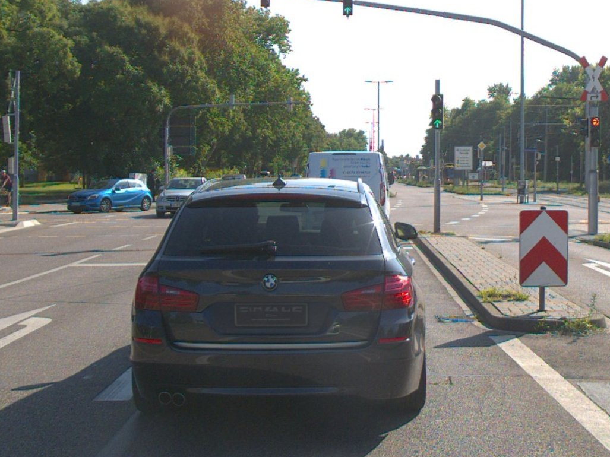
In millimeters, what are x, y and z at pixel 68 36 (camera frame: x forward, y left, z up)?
(56123, 13753, 10663)

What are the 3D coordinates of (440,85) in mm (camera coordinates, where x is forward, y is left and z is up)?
(22929, -3268, 3288)

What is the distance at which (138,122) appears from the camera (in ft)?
185

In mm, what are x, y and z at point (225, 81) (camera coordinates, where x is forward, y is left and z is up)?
(66884, 5554, 9776)

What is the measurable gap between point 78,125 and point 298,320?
178 feet

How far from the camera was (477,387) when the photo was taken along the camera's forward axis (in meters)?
6.96

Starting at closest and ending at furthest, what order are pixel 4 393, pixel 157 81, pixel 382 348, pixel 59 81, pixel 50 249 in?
pixel 382 348 < pixel 4 393 < pixel 50 249 < pixel 59 81 < pixel 157 81

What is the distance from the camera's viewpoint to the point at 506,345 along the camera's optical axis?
8.62 m

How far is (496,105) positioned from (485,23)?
1740 centimetres

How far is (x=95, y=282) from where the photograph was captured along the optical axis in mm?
14158

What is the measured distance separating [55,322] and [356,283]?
5.87m

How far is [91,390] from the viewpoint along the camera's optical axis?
7.03m

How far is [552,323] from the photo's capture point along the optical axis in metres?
9.46

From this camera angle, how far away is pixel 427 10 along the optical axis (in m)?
26.5

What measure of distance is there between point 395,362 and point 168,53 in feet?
180

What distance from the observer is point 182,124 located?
64487 millimetres

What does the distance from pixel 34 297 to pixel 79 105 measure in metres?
46.6

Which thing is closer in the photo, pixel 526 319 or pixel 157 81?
pixel 526 319

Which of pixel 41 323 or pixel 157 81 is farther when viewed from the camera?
pixel 157 81

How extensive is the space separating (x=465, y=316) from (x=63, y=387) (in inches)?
186

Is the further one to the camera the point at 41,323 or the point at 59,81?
the point at 59,81

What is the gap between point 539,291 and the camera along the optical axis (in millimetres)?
11454

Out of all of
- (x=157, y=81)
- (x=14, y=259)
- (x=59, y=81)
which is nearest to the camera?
(x=14, y=259)
